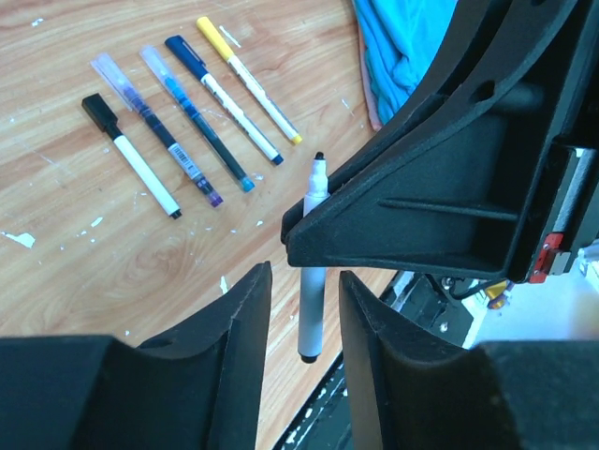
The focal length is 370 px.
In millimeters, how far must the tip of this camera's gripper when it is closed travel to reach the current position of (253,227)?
172

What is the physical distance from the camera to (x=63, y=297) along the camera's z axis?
228mm

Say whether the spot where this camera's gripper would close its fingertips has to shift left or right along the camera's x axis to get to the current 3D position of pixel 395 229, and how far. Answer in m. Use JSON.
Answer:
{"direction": "right", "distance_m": 0.033}

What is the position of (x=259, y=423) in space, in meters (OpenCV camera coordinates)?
(-0.035, 0.148, 0.277)

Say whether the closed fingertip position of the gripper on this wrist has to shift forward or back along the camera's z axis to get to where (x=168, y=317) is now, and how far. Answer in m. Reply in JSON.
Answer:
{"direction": "forward", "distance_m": 0.111}

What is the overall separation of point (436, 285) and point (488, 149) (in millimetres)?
321

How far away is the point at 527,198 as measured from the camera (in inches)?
4.77

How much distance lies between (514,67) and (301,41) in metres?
0.35

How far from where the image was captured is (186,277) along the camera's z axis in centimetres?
27.4

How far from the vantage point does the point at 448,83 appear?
0.13m

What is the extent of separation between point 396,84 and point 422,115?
0.34 m

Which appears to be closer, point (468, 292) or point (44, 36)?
point (44, 36)

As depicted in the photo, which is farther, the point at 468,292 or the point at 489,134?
the point at 468,292

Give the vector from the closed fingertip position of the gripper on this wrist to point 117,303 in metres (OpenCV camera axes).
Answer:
(-0.126, 0.032, 0.095)

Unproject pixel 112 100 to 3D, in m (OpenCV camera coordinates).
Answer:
(-0.146, -0.097, 0.275)

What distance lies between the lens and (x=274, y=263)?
0.32 meters

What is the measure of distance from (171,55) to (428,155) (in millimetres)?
274

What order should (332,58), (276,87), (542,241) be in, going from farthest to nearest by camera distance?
(332,58) > (276,87) > (542,241)

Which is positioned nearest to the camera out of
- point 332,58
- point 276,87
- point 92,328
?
point 92,328

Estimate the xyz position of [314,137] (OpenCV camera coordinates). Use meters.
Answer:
(0.010, -0.095, 0.381)

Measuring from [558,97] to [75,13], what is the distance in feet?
1.07

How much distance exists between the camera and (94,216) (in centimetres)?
25.0

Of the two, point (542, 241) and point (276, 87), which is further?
point (276, 87)

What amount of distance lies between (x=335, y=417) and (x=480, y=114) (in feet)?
0.93

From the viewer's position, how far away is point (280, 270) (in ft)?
1.05

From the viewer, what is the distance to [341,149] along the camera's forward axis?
39.8 centimetres

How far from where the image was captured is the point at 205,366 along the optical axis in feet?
0.20
